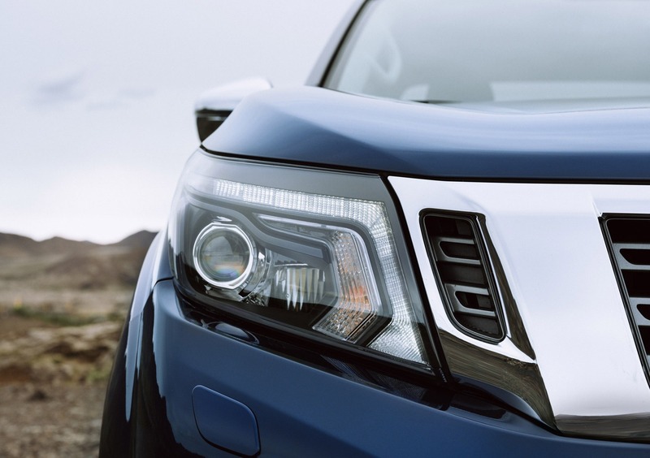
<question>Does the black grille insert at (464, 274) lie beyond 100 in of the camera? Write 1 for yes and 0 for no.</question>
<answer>0</answer>
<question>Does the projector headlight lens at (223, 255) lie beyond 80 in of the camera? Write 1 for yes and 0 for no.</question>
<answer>0</answer>
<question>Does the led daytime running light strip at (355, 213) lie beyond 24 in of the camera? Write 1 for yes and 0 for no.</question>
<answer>1</answer>
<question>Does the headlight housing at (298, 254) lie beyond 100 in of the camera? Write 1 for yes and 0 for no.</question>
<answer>0</answer>
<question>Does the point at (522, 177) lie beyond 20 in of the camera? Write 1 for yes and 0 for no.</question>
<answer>1</answer>
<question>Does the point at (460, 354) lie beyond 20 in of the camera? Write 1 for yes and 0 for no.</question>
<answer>1</answer>
